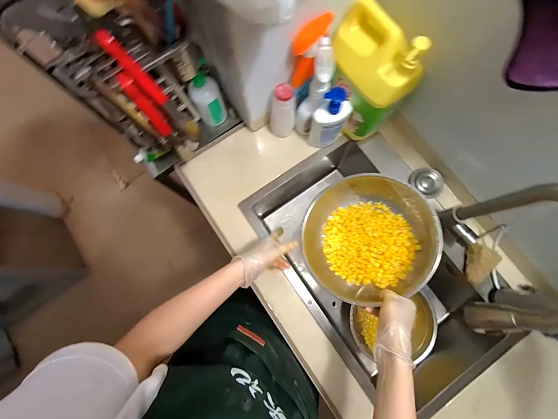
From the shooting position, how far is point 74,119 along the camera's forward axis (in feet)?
5.288

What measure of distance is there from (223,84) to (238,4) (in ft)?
1.266

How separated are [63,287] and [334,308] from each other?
1453mm

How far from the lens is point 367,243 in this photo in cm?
58.8

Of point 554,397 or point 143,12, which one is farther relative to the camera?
point 554,397

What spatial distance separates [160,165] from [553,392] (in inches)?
43.46

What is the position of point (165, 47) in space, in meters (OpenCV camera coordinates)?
(-0.192, -0.276, 0.430)

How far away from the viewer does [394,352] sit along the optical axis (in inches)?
15.80

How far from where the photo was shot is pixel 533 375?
0.580 meters

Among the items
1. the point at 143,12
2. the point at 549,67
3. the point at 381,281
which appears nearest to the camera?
the point at 549,67

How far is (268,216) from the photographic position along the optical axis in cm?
88.3

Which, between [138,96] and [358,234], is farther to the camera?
[358,234]

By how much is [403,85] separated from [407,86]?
1.1 centimetres

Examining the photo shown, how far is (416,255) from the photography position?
0.553 m

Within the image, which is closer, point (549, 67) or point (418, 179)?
point (549, 67)

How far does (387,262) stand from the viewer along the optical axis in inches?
22.13

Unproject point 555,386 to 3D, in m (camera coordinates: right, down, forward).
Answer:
(0.625, 0.399, 0.572)

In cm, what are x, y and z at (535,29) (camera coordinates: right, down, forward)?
(30.9, -21.7, 30.5)

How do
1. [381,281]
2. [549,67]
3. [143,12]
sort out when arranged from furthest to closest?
1. [381,281]
2. [143,12]
3. [549,67]

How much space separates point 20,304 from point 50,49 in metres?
1.449

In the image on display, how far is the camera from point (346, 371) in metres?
0.595

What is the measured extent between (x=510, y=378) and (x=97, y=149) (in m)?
2.343

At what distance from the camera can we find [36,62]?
0.410 m
